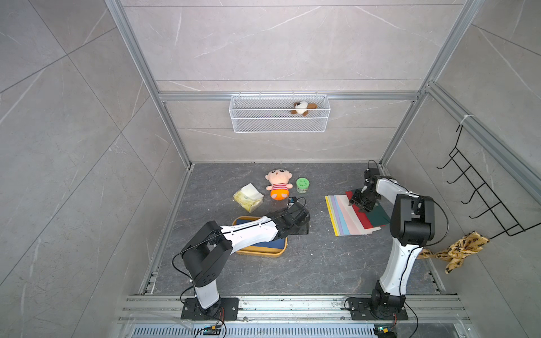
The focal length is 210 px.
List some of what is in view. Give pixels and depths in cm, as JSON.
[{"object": "blue sealed envelope", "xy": [279, 243], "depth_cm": 87.2}, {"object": "yellow plastic storage tray", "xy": [269, 249], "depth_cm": 86.5}, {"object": "white wire mesh basket", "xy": [294, 113], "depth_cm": 90.2}, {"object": "aluminium mounting rail", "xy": [448, 308], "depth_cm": 76.1}, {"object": "small brown white plush dog", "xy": [298, 105], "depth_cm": 89.3}, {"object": "pink plush doll orange pants", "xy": [279, 178], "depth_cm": 105.0}]
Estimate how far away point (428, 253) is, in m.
0.864
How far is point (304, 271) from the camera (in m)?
0.838
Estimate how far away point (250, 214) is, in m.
1.008
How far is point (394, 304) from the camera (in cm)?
64.9
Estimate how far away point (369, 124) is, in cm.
107.4
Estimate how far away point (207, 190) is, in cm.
110.0
